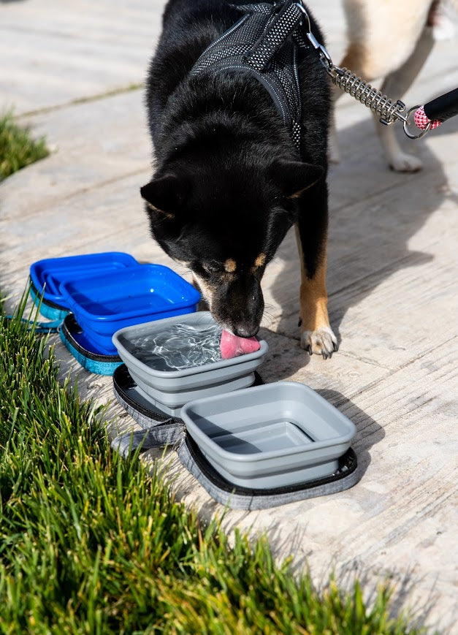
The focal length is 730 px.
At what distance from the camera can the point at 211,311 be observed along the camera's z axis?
262cm

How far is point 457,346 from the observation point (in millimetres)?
2879

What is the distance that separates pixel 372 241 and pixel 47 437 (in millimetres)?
2239

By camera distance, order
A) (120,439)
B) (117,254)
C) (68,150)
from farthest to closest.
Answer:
(68,150)
(117,254)
(120,439)

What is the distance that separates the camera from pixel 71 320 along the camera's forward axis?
3.01 m

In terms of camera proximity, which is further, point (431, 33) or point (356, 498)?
point (431, 33)

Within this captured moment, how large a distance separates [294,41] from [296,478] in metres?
1.86

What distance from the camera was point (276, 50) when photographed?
2.80 m

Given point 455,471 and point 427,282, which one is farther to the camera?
point 427,282

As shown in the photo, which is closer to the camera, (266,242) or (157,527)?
(157,527)

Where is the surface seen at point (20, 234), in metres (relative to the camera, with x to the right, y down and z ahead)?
(-1.17, -0.47, 4.08)

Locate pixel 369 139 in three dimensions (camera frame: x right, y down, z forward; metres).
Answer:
(1.03, -1.30, 5.32)

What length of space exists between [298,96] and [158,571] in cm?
184

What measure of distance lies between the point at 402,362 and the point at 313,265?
1.73ft

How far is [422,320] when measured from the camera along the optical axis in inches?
122

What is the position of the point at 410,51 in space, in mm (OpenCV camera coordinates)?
(1052, -1538, 4211)

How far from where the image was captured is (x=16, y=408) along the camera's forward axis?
2309mm

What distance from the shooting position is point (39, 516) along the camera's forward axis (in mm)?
1952

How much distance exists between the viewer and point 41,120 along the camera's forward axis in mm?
5969

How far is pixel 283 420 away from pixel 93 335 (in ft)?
2.92

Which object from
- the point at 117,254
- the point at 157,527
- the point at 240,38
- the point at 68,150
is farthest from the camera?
the point at 68,150

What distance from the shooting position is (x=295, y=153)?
2.68 metres

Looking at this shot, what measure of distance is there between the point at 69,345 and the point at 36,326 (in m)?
0.23
